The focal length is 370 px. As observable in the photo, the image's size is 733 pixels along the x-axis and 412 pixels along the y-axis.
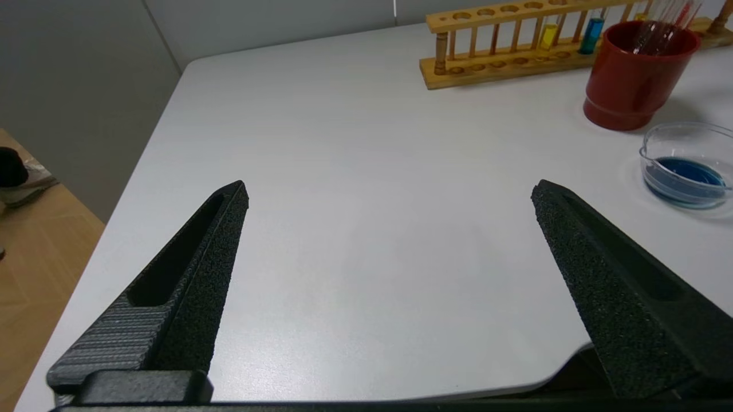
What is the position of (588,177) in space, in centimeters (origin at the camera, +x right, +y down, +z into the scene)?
(22.3, -2.6, 36.2)

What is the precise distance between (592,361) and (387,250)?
17.3cm

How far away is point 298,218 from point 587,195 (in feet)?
0.921

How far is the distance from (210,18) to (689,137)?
2.281 ft

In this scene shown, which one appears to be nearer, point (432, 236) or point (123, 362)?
point (123, 362)

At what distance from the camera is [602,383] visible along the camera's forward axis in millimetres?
246

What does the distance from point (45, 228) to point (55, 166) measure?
0.961 metres

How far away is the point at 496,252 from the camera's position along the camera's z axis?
1.053ft

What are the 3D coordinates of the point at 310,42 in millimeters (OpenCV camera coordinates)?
(-89, -276, 630)

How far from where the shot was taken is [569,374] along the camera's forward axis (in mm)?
252

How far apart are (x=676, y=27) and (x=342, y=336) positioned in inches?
17.25

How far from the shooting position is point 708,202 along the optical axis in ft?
1.050

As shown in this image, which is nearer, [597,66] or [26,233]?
[597,66]

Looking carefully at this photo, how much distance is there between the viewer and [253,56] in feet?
2.044

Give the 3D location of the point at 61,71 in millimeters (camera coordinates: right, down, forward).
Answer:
(-554, -242, 672)

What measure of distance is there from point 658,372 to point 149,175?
1.647 ft

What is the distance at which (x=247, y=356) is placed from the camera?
289mm

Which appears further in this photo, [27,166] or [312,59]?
[27,166]

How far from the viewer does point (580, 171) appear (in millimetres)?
368

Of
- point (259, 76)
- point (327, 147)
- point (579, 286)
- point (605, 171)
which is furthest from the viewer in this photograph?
point (259, 76)

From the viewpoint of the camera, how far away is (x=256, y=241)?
14.31 inches

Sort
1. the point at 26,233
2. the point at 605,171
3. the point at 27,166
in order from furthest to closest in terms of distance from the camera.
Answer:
the point at 27,166 > the point at 26,233 > the point at 605,171

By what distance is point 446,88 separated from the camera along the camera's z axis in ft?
1.609
